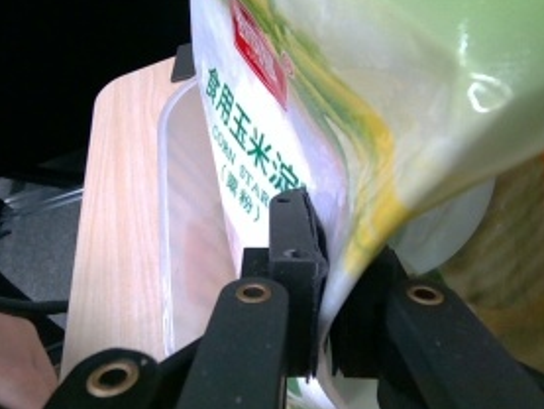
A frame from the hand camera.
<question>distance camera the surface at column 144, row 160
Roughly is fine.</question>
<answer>The depth is 0.31 meters.</answer>
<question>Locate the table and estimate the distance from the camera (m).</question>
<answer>column 120, row 201, 0.29 meters</answer>
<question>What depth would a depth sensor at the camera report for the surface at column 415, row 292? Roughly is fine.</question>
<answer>Its depth is about 0.07 meters.</answer>
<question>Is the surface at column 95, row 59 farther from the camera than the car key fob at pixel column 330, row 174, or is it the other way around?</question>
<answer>No car key fob in view, so I can't say.</answer>
